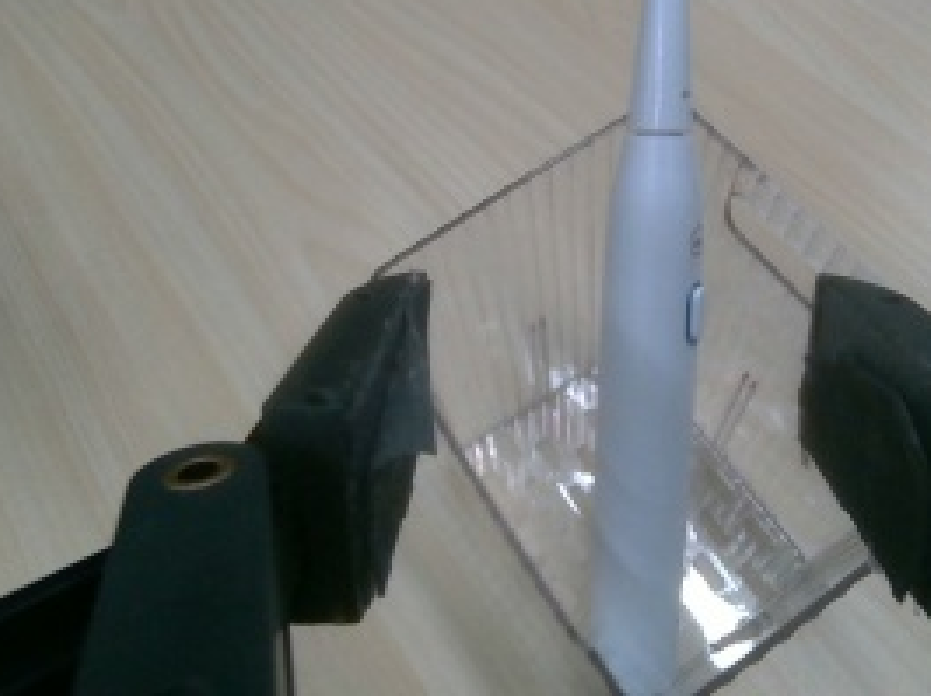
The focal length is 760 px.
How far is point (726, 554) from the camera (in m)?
0.239
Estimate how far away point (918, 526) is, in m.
0.074
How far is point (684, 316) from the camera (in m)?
0.180
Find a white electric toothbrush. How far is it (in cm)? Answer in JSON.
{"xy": [649, 382], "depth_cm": 17.9}
